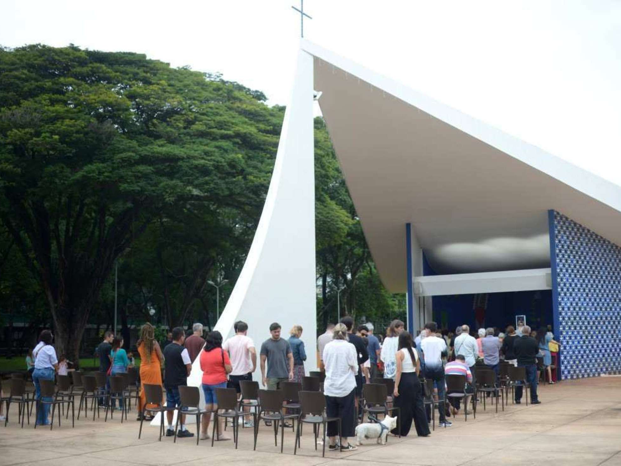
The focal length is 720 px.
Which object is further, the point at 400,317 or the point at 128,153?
the point at 400,317

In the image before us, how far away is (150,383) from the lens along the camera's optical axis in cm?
984

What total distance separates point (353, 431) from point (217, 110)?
14.5m

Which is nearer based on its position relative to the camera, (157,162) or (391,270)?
(157,162)

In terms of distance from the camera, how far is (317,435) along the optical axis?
852 centimetres

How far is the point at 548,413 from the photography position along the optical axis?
1078 cm

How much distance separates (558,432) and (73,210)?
18.7m

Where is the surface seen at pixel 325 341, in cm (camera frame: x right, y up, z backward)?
(24, -169, -1119)

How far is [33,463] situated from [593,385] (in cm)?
1229

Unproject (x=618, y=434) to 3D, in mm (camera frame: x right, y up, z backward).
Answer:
(3624, -2367, -8337)

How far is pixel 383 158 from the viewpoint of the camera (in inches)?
730

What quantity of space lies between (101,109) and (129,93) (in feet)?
3.39

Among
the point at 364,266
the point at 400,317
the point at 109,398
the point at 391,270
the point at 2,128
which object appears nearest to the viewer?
the point at 109,398

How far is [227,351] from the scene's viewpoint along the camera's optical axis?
9451 mm

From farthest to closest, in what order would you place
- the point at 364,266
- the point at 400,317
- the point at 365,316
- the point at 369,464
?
the point at 400,317 > the point at 365,316 > the point at 364,266 > the point at 369,464

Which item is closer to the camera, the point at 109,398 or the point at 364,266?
the point at 109,398

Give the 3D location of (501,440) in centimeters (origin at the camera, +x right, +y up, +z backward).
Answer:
(221, -240, -825)

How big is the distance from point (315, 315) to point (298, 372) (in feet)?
8.24

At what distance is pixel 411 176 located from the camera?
62.7 ft

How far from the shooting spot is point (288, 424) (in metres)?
10.1

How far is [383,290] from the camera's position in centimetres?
3873

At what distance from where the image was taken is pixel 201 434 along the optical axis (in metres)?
9.10

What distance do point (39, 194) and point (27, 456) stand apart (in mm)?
11908
